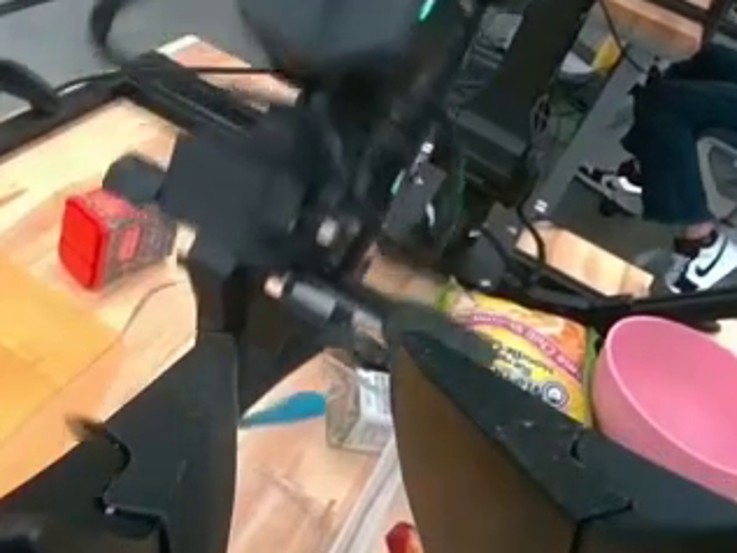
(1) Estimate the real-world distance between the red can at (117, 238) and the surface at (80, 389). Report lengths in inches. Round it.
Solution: The Euclidean distance from the red can at (117, 238) to the surface at (80, 389) measures 6 inches.
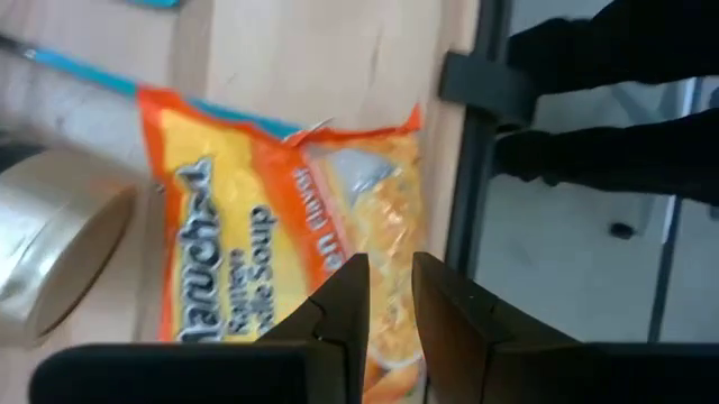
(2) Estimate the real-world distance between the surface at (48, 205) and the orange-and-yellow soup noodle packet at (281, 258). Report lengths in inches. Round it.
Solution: The Euclidean distance from the surface at (48, 205) to the orange-and-yellow soup noodle packet at (281, 258) measures 3 inches.
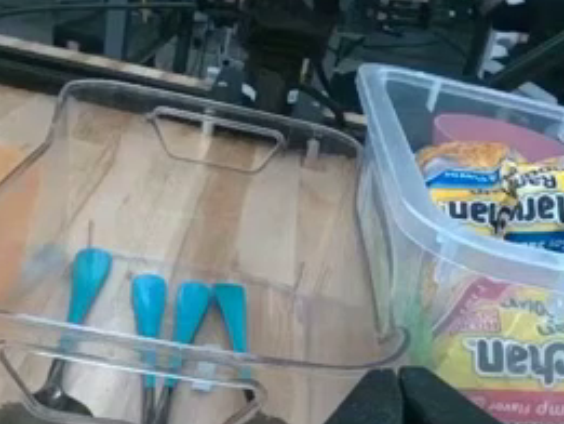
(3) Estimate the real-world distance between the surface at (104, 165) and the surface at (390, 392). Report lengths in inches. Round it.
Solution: The Euclidean distance from the surface at (104, 165) to the surface at (390, 392) measures 21 inches.
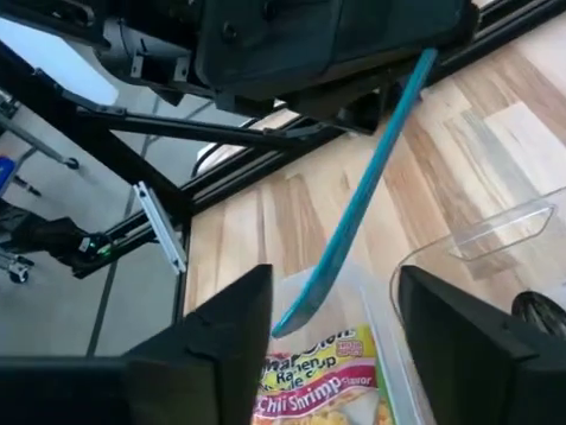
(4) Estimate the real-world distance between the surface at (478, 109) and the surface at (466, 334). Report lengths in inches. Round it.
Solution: The Euclidean distance from the surface at (478, 109) to the surface at (466, 334) measures 18 inches.
